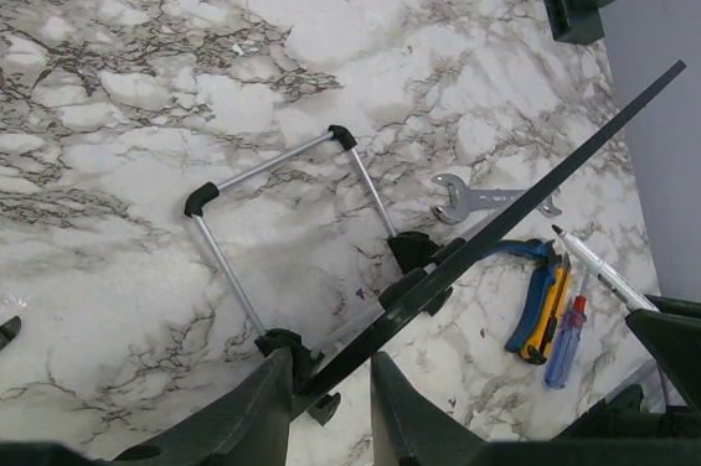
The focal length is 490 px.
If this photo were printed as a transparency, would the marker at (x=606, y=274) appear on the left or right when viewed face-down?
left

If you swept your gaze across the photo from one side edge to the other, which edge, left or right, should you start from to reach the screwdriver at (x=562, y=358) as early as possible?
right

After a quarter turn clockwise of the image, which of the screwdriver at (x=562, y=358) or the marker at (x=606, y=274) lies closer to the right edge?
the marker

